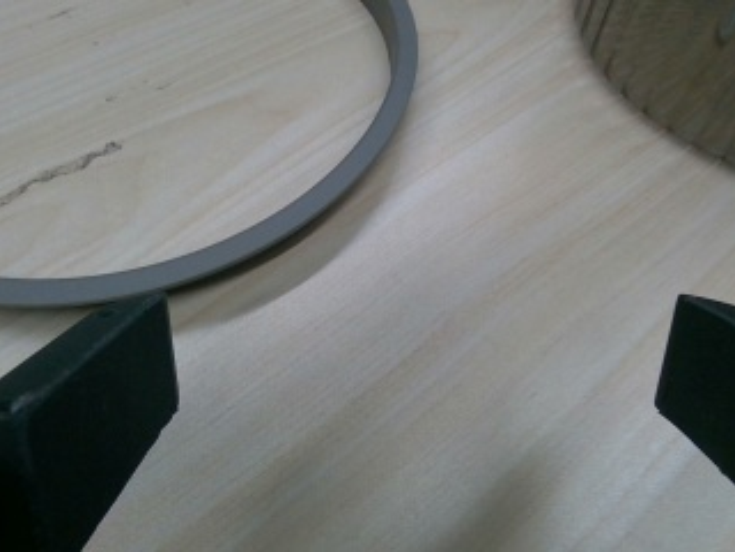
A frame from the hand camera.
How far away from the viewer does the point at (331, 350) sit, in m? 0.139
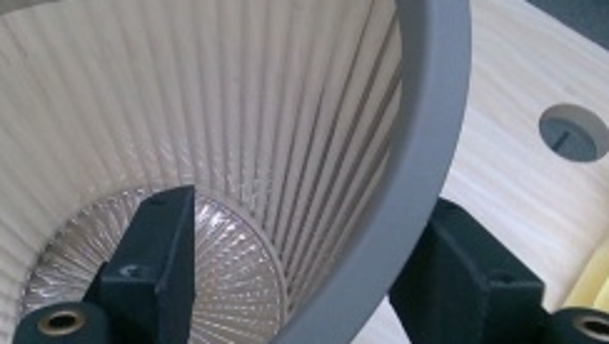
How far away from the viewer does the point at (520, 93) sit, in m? 0.426
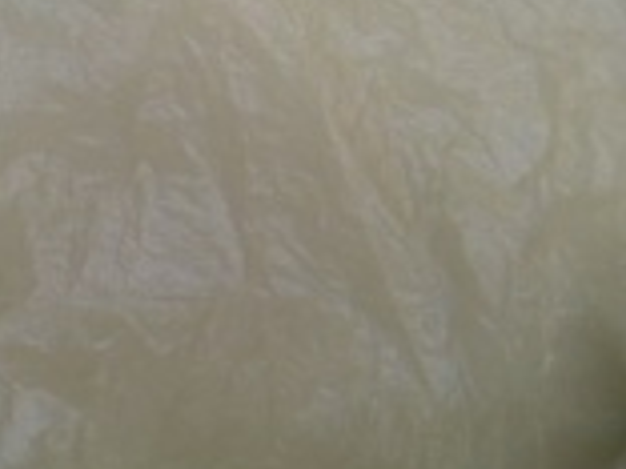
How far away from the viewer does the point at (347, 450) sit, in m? 0.099
